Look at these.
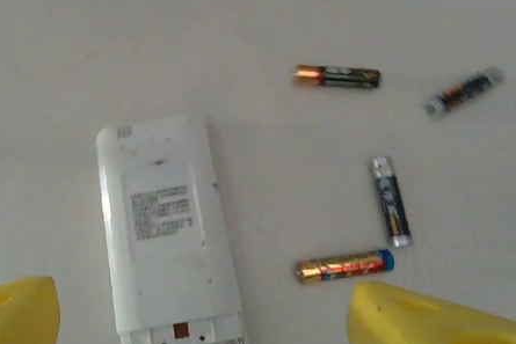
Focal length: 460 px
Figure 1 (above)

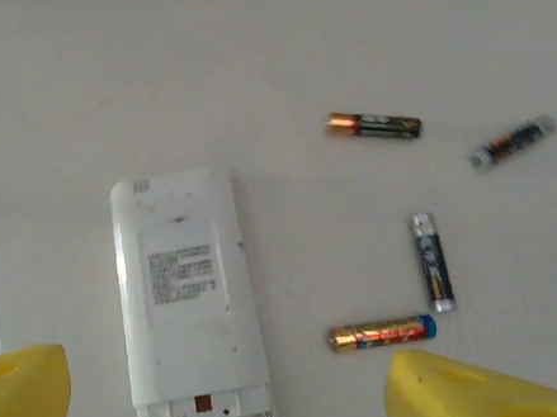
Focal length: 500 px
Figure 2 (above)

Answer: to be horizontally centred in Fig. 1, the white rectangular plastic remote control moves right.
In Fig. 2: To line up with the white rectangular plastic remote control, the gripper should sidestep left.
